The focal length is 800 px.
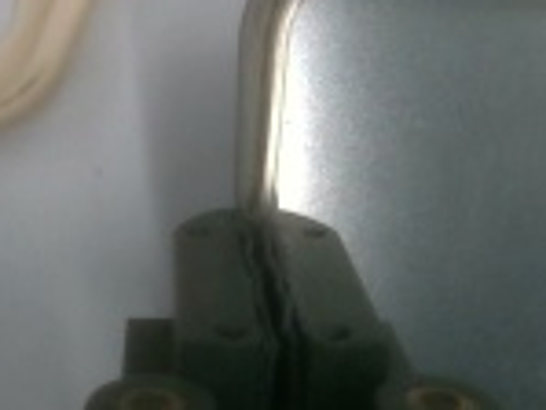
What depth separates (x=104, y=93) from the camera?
12.2cm

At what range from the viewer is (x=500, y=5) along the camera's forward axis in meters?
0.112

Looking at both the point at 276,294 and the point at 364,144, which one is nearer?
the point at 276,294

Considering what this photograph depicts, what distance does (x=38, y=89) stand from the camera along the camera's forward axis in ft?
0.388

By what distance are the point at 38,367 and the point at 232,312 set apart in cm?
5.4

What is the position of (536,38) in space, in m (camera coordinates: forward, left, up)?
(0.115, -0.036, 0.023)

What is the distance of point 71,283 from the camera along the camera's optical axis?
0.399 ft

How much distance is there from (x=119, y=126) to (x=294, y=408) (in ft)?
0.202

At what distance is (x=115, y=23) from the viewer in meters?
0.122

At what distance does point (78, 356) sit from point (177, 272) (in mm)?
43

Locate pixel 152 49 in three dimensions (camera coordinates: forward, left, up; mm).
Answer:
(124, 19, 24)

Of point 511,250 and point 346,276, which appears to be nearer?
point 346,276

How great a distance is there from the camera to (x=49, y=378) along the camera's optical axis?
12.1cm

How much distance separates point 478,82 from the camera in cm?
11.4

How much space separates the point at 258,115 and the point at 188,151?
2.2 cm

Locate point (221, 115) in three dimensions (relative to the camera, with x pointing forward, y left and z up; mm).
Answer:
(117, 8, 13)

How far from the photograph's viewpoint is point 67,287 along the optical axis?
121mm

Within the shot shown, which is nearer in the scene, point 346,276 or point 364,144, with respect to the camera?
point 346,276

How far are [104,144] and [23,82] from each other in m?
0.015

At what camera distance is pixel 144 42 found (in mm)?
124

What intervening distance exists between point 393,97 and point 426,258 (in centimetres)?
2.5
